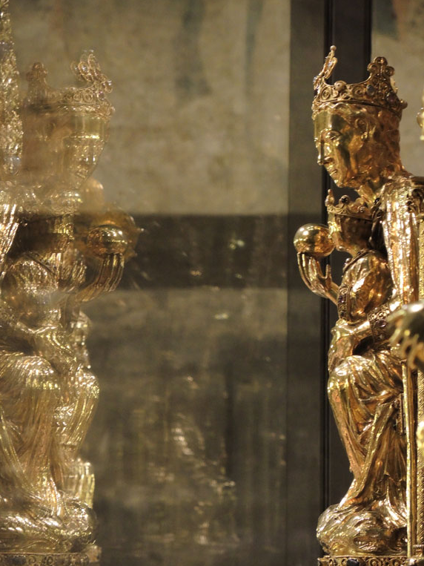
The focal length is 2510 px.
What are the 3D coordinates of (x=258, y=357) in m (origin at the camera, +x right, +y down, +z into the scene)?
(0.17, 0.26, 8.96)

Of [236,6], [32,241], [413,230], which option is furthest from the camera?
[236,6]

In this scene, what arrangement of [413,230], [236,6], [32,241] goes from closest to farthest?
[413,230] < [32,241] < [236,6]

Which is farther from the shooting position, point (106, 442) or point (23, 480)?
point (106, 442)

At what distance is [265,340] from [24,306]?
1602mm

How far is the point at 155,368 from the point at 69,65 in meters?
1.14

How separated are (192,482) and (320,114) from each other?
7.28 ft

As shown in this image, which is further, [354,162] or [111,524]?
[111,524]

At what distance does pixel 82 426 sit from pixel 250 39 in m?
1.94

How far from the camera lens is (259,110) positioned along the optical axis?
911cm

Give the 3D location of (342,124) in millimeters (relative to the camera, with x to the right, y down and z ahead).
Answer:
(355, -430, 6820)

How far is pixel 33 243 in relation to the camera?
775 centimetres

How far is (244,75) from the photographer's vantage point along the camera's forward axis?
9.13 m

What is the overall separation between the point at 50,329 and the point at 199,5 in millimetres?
1964

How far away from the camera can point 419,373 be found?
6093mm

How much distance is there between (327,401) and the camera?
28.9 feet

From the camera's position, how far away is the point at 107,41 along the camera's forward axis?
8.95m

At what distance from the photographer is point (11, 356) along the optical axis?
7430mm

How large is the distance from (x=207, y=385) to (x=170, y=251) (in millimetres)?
500

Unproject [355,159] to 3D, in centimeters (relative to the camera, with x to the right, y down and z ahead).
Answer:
(39, -34, 687)

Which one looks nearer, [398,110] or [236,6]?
[398,110]

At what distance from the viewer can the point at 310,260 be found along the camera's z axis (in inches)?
286

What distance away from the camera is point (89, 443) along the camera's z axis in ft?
28.6
